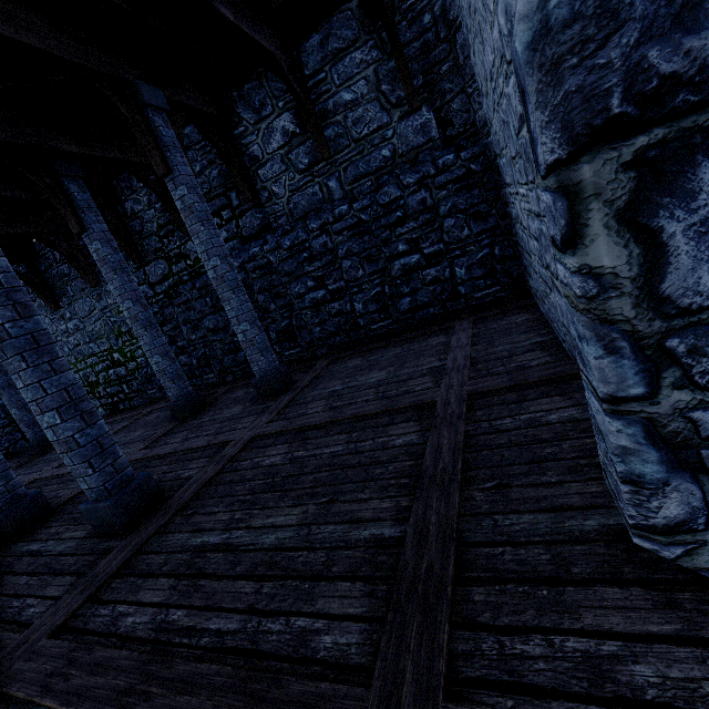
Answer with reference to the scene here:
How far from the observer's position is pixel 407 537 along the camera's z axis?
87.2 inches

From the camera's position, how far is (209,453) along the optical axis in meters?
5.04

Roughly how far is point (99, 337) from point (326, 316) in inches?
336

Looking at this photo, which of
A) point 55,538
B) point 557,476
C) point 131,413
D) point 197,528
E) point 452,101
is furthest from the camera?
point 131,413

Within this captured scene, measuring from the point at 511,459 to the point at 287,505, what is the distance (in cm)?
190

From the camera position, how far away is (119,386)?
39.9ft

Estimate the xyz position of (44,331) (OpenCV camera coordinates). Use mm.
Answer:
(-3147, -231, 3604)

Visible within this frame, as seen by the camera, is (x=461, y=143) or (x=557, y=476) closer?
(x=557, y=476)

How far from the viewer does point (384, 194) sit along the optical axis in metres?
7.04

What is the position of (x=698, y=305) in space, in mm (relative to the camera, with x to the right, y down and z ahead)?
(998, -143, 1028)

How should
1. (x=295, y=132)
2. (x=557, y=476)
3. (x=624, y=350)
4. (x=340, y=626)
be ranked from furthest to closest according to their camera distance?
1. (x=295, y=132)
2. (x=557, y=476)
3. (x=340, y=626)
4. (x=624, y=350)

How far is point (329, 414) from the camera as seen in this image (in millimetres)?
4645

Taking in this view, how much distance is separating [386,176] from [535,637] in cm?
737

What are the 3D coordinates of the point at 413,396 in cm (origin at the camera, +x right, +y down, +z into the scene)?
(70, 49, 421)

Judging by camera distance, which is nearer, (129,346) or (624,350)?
(624,350)

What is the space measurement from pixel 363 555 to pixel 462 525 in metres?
0.65

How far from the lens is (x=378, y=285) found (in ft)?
24.6

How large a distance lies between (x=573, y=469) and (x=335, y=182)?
7016 mm

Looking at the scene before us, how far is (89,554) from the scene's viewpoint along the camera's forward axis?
11.9ft

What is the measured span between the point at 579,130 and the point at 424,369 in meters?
4.13

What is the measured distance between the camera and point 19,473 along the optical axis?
8.72 meters

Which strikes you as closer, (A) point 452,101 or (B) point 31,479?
(A) point 452,101

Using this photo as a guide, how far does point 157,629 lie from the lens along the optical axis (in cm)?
231
